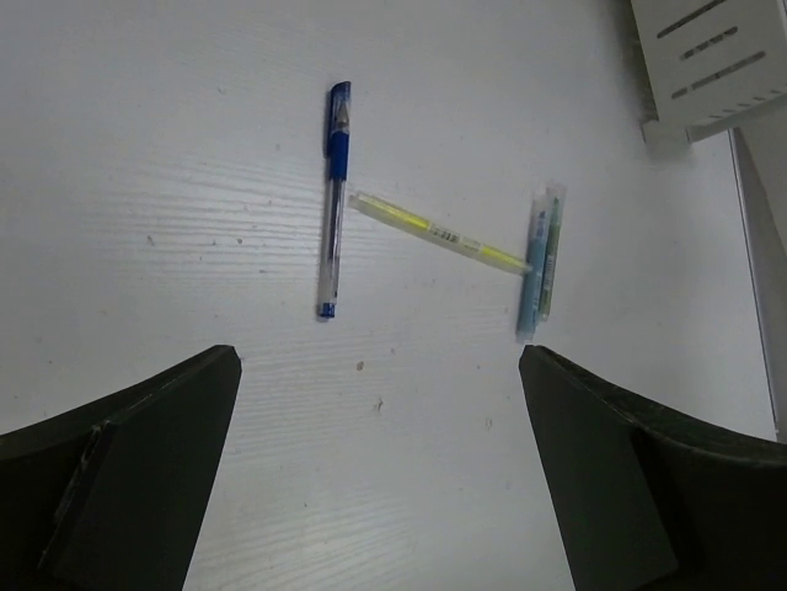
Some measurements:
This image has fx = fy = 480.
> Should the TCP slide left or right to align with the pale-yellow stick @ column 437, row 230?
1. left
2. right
2.
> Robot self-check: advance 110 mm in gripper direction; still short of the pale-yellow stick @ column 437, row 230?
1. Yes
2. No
1.
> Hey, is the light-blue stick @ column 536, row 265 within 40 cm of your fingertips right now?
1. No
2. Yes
2.
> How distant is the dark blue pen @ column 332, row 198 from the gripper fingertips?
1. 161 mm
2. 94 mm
1.
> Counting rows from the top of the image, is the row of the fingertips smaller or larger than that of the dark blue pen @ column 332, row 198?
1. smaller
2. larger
2.
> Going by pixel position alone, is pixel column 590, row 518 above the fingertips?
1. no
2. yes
1.
